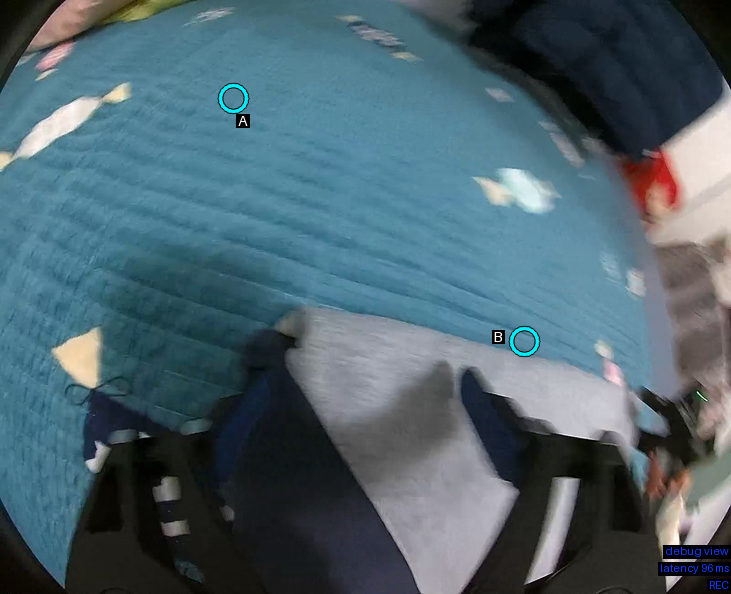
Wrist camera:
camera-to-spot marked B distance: 20.1cm
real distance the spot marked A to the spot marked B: 30.6cm
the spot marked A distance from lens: 16.2cm
